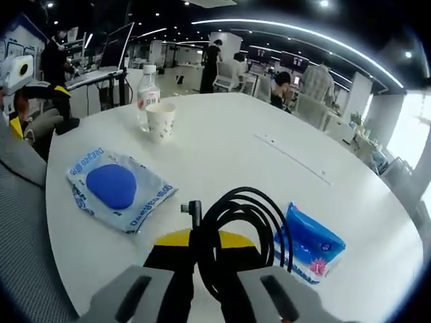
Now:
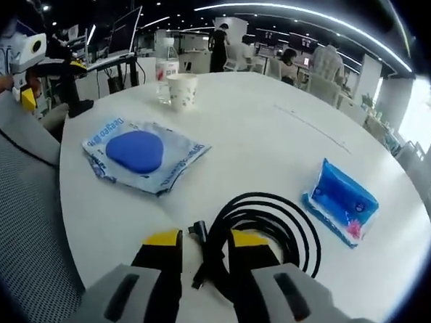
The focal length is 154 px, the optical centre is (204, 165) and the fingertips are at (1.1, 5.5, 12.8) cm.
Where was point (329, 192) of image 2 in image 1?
[294, 234]
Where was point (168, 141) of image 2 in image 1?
[141, 178]
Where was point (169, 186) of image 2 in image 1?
[136, 227]
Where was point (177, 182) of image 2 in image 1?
[144, 224]
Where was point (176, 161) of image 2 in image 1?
[146, 201]
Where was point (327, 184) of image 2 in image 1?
[293, 226]
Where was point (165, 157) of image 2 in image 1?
[136, 196]
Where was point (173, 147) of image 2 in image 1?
[145, 186]
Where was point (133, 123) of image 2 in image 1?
[112, 155]
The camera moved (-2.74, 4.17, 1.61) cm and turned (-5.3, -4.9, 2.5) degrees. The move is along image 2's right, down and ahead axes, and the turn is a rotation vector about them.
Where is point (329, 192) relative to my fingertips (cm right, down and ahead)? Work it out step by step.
Same point in image 1: (294, 234)
Lens distortion: too large to triangulate
Estimated depth: about 16.8 cm
Right of the camera: about 18.2 cm
Down from the camera: about 4.0 cm
Offset = (right, down, depth) - fingertips = (18.2, 4.0, 16.8) - (1.1, 5.5, 12.8) = (17.1, -1.5, 4.0) cm
Between the fingers? no
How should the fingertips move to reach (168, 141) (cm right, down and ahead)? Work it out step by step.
Same point in image 1: (141, 178)
Lens distortion: too large to triangulate
Estimated depth: about 23.4 cm
Right of the camera: about -5.7 cm
Down from the camera: about -3.8 cm
Offset = (right, down, depth) - fingertips = (-5.7, -3.8, 23.4) - (1.1, 5.5, 12.8) = (-6.8, -9.3, 10.6) cm
Between the fingers? no
